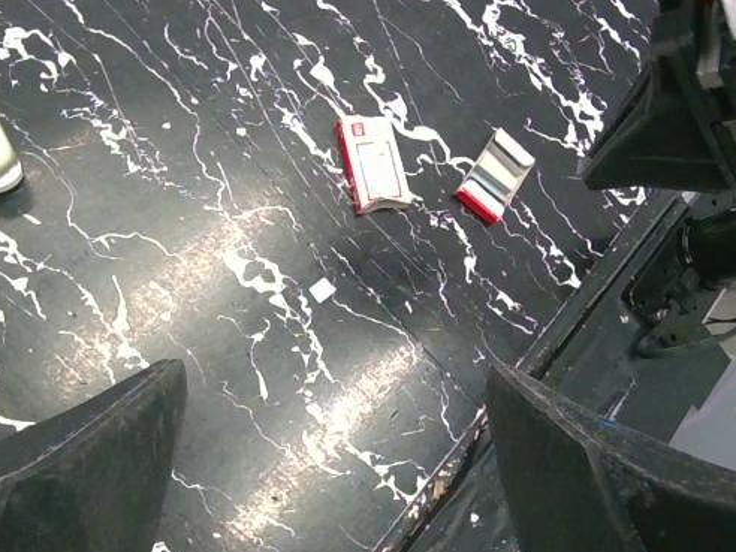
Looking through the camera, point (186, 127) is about 0.385 m away.
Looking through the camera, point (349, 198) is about 0.418 m away.
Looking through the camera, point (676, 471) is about 0.080 m away.
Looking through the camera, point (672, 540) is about 0.068 m away.
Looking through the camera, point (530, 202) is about 0.478 m away.
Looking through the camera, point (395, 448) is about 0.385 m away.
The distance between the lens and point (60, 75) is 0.363 m.
